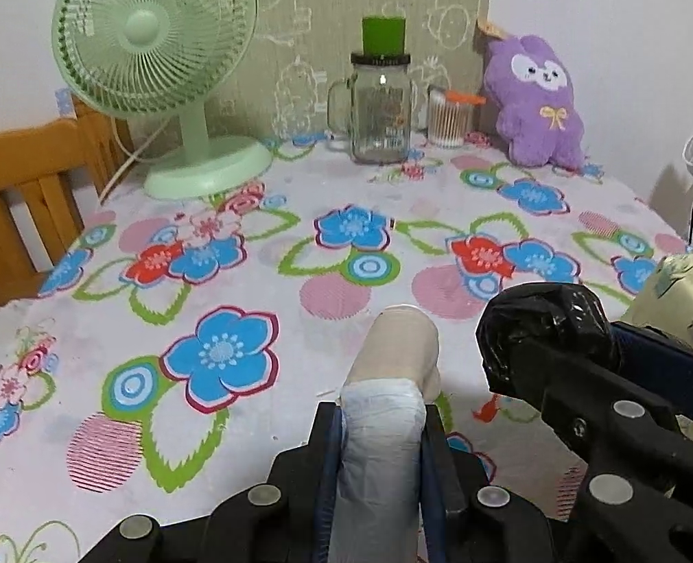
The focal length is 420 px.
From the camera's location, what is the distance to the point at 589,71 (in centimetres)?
57.4

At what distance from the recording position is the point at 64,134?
523mm

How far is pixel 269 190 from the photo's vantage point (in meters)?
0.470

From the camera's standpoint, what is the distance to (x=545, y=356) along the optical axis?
102mm

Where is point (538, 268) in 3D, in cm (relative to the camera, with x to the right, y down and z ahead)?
(16.4, -1.3, 33.7)

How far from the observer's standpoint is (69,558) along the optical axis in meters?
0.155

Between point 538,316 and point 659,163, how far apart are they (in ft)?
2.845

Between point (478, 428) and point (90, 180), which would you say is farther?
point (90, 180)

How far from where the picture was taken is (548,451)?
0.667 feet

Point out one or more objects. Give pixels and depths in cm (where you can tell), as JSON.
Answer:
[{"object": "purple plush", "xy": [537, 102], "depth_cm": 49.0}, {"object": "flowered table", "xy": [232, 239], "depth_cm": 38.9}, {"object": "green fan", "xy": [163, 61], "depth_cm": 33.8}, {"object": "cotton swab cup", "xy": [448, 119], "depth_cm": 54.6}, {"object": "glass mug jar", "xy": [379, 109]}]

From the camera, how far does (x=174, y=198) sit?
47.1 centimetres

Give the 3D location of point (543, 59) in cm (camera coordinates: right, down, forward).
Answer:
(28.0, -33.0, 50.7)

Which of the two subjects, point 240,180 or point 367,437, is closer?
point 367,437

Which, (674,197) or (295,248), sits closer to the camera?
(295,248)

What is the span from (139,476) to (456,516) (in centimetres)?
20.4

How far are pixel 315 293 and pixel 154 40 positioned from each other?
28.3 cm

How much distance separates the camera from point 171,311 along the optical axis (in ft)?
1.021

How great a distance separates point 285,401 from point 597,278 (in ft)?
0.915
